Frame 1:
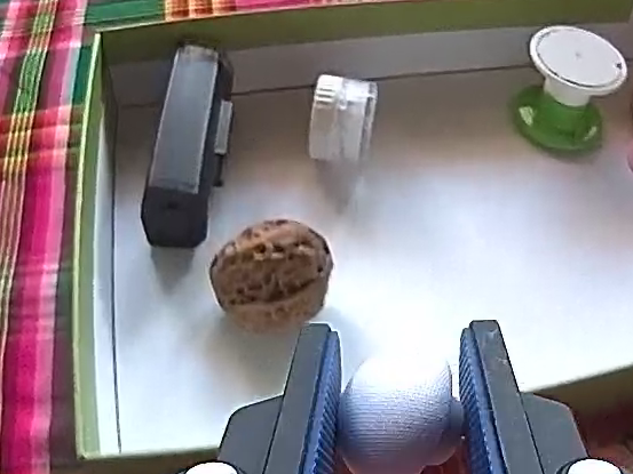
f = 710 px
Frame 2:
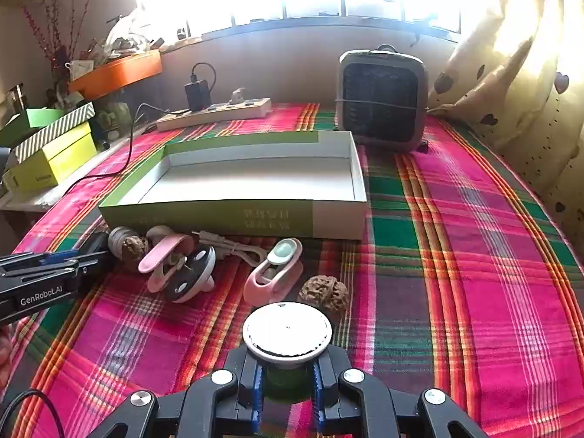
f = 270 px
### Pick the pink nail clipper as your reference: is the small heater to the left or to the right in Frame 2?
right

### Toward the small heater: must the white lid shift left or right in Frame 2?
right

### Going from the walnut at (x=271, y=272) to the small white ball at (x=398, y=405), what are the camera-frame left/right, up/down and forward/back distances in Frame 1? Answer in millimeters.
right by 31, down by 11 and back by 65

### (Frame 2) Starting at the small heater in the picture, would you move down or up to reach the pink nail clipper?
down

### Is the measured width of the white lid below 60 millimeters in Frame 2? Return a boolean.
true

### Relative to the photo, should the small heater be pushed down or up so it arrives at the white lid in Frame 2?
down

